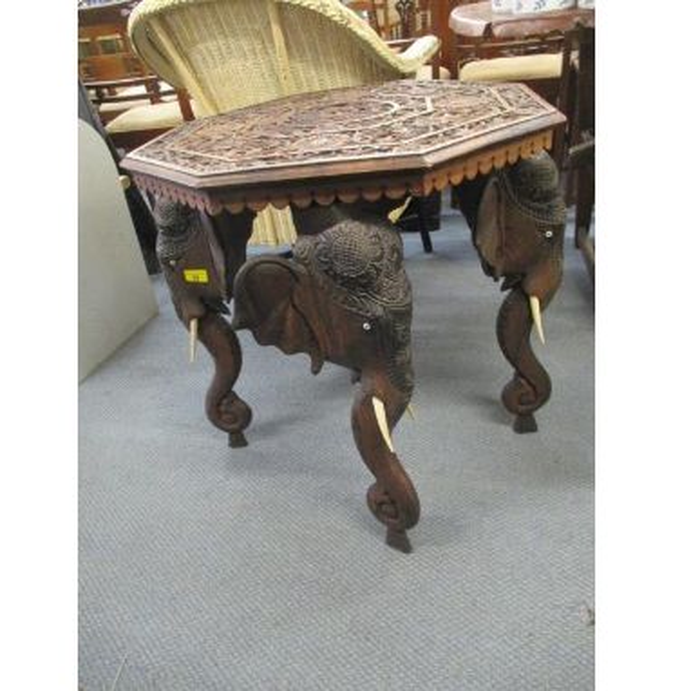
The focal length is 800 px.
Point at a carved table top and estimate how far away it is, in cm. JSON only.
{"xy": [344, 145], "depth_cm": 102.9}
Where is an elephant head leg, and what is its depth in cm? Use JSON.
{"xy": [521, 263], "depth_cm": 126.5}
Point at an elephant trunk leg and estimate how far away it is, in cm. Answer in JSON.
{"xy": [384, 460], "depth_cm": 115.2}
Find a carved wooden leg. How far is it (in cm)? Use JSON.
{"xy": [371, 344], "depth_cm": 107.5}
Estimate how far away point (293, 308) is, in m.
1.096
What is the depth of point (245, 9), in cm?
146.6
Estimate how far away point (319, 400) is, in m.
1.650
